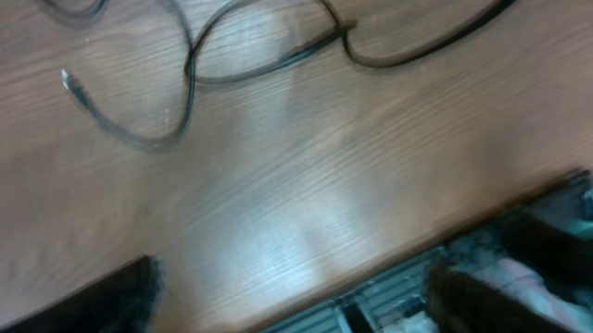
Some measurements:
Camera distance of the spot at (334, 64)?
Approximately 12.8 inches.
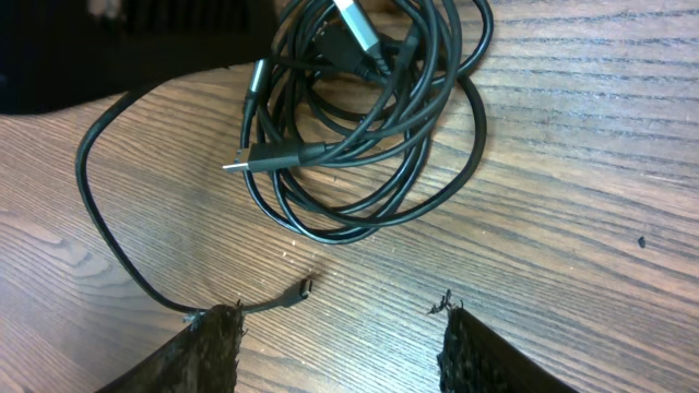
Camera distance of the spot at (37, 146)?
Approximately 12.9 inches.
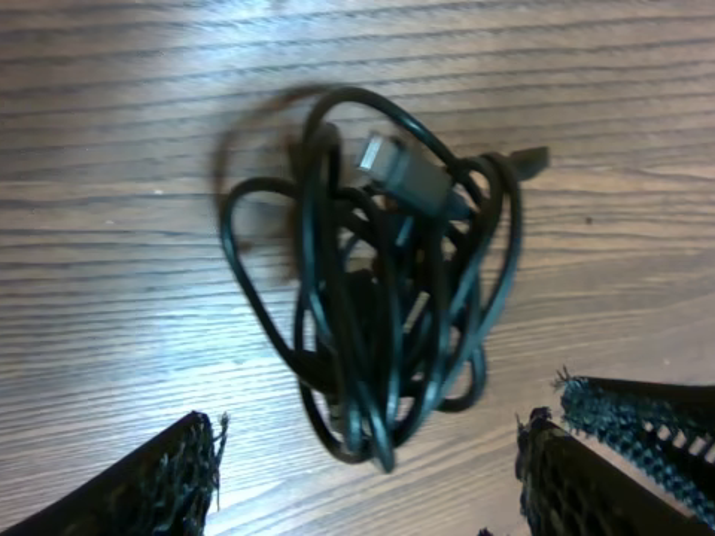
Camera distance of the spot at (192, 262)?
Approximately 7.3 inches.
